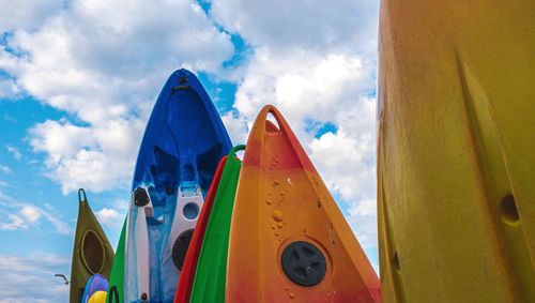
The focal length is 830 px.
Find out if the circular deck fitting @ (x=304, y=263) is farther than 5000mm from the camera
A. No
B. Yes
A
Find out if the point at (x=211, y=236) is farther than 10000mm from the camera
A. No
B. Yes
A
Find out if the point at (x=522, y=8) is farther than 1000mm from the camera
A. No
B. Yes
B
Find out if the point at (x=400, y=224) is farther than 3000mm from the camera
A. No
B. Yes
A
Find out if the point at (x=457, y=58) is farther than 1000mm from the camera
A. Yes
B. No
A
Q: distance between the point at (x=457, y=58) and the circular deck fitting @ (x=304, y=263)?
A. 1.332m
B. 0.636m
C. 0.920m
A
